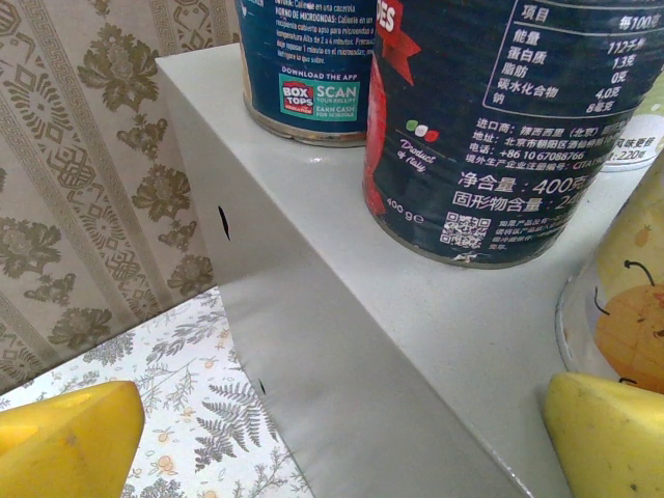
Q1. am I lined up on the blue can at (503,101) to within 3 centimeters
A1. No.

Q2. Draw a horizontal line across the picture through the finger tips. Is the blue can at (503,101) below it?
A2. No.

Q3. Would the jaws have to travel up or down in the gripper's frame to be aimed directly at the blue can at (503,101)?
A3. Up.

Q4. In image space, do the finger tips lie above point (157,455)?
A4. Yes.

